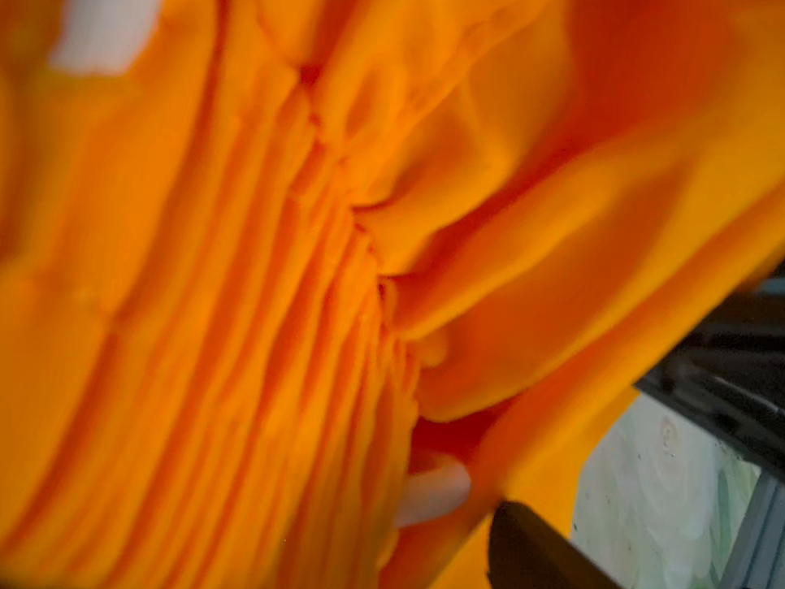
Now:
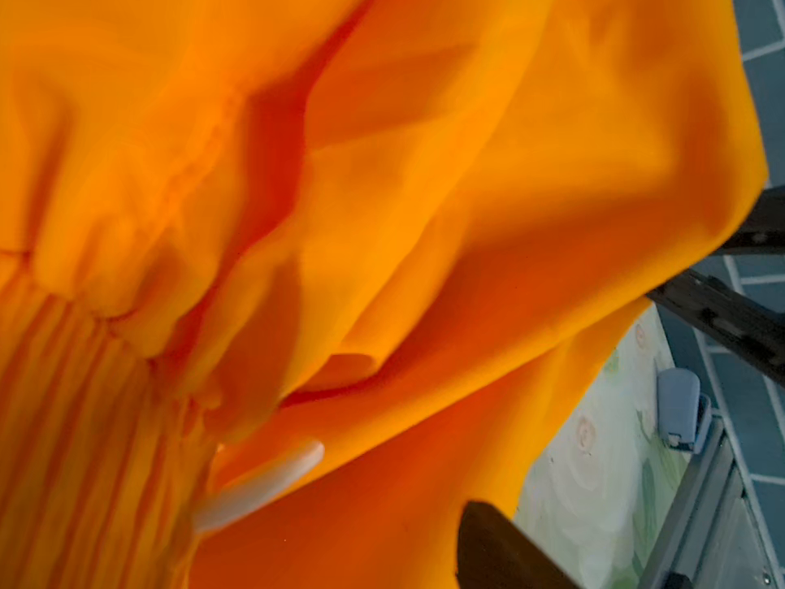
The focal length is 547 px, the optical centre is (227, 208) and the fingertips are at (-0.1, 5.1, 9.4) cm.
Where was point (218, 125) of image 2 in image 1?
out of view
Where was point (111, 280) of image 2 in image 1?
[377, 149]
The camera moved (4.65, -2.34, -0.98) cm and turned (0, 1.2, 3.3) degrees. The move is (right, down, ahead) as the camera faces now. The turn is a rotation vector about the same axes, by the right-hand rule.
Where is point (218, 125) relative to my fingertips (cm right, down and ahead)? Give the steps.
In image 1: out of view, so can't triangulate
Depth by eye ≈ 9.9 cm
Right of the camera = (x - centre x) · depth / focal length = (218 - 227) · 9.9 / 547 = -0.2 cm
Down from the camera = (y - centre y) · depth / focal length = (125 - 208) · 9.9 / 547 = -1.5 cm
From the fingertips = (right, down, depth) - fingertips = (-0.2, -1.5, 9.9) - (-0.1, 5.1, 9.4) = (-0.1, -6.6, 0.5) cm
If I closed now, would that point be between the fingertips? no
